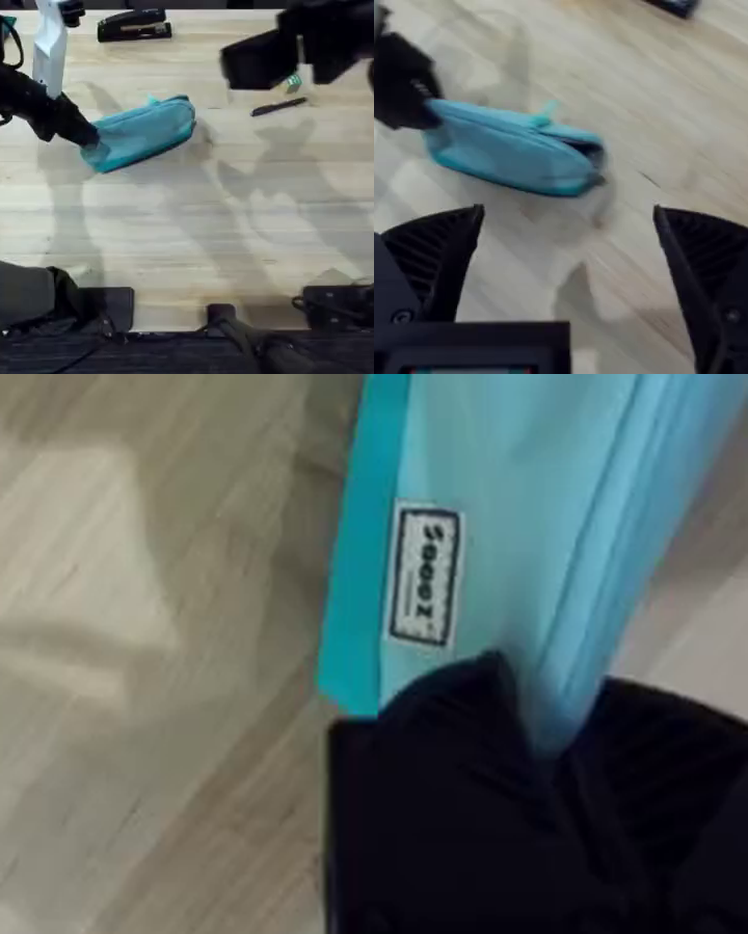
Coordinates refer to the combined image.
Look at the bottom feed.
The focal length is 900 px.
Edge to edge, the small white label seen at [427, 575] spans 16 mm.
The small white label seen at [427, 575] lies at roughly 199 mm from the camera.
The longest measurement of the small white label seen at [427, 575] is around 30 mm.
